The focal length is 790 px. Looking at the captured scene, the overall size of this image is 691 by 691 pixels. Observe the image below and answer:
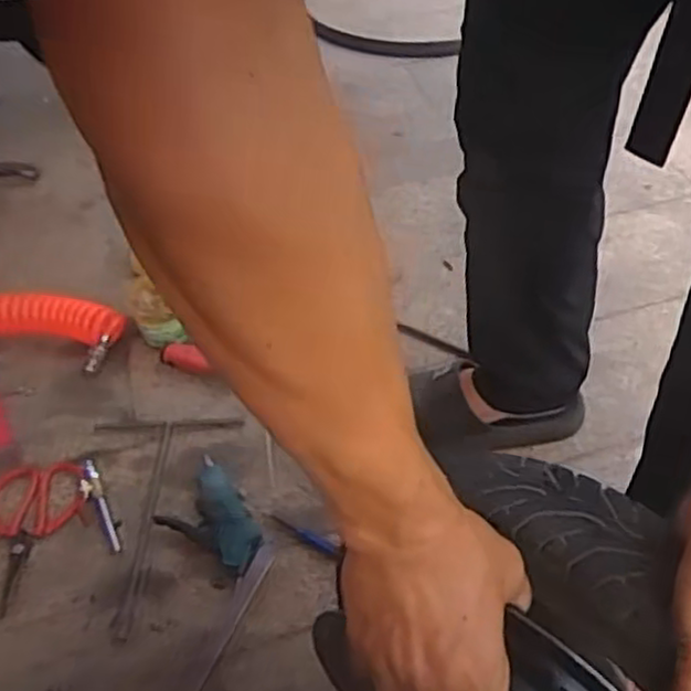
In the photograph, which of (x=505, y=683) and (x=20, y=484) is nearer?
(x=505, y=683)

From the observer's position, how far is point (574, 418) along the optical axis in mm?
885

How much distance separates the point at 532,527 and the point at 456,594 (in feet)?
0.297

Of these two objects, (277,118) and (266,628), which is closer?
(277,118)

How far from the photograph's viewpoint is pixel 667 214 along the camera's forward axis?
45.10 inches

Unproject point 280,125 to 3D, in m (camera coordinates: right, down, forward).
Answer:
(-0.019, -0.066, 0.247)

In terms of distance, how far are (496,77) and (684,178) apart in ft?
2.330

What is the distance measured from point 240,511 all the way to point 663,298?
601 mm

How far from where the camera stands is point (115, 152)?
0.238 meters

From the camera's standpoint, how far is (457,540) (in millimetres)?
342

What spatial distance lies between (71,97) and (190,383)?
78.0cm

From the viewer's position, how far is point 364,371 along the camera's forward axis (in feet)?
0.941

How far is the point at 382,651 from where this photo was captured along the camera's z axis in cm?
35.0

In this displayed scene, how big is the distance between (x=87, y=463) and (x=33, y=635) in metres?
0.203

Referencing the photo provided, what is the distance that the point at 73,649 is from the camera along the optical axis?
75.9 centimetres

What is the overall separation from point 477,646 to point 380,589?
0.164 ft

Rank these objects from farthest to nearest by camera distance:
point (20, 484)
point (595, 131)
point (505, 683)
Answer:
1. point (20, 484)
2. point (595, 131)
3. point (505, 683)

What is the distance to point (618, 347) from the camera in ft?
3.194

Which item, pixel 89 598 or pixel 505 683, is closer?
pixel 505 683

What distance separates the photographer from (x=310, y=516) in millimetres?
835

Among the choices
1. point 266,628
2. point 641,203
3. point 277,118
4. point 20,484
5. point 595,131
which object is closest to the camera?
point 277,118

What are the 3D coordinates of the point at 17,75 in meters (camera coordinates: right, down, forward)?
(-0.565, -0.463, 1.470)

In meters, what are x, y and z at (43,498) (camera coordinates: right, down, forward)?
(-0.326, 0.168, 0.872)
